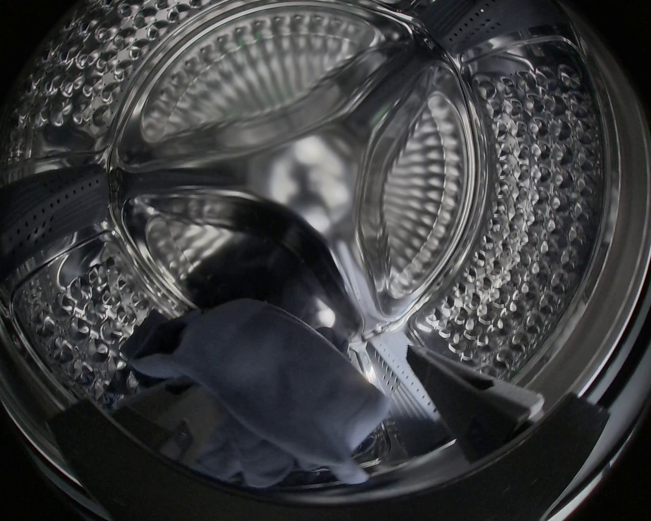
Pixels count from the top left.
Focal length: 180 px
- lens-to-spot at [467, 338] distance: 182 mm
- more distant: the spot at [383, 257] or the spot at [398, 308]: the spot at [398, 308]
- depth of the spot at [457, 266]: 229 mm
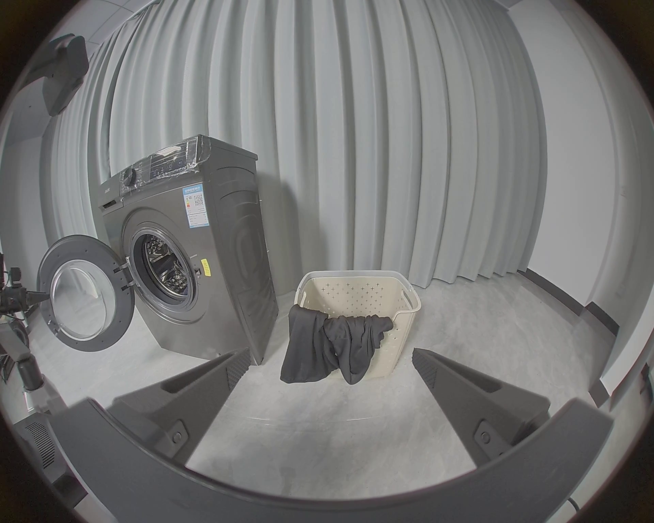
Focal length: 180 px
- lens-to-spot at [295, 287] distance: 1158 mm
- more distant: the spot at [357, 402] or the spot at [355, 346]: the spot at [357, 402]
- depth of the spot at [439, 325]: 835 mm
